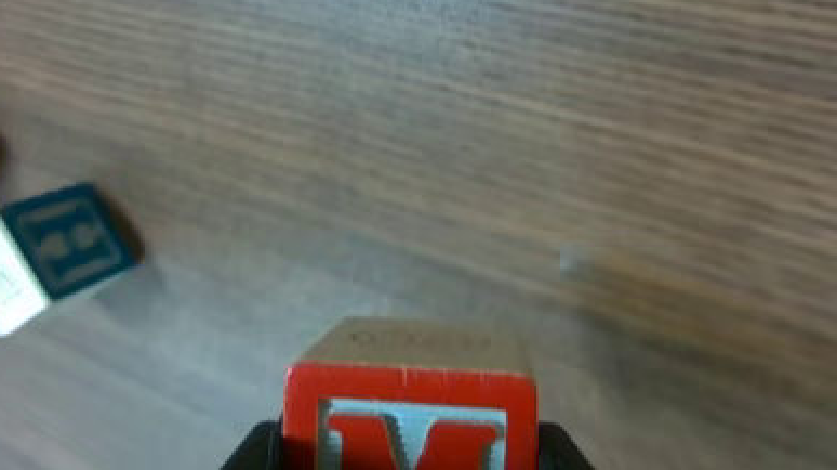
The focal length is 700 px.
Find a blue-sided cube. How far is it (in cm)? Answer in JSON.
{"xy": [78, 254], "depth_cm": 19.5}
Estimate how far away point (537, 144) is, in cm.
14.0
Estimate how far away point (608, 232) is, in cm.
13.9
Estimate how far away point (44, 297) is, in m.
0.18
